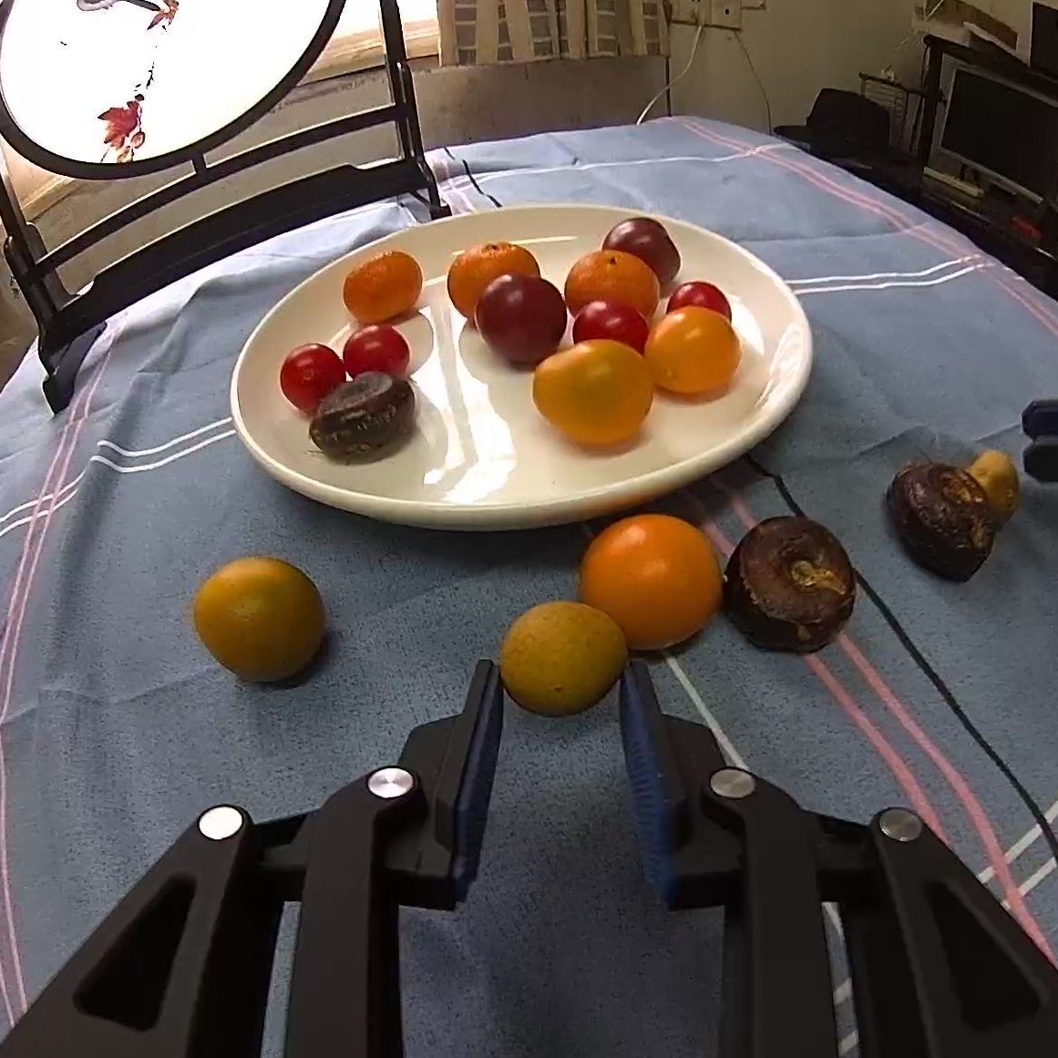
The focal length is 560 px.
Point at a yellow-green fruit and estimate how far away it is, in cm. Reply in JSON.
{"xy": [564, 654], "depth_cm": 11.2}
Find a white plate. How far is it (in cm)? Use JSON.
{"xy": [483, 461], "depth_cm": 20.3}
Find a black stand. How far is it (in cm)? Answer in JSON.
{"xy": [164, 263], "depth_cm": 32.9}
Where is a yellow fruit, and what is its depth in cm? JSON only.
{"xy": [260, 613], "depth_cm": 14.1}
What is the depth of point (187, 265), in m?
0.34
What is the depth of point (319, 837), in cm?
6.4
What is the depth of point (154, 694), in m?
0.15
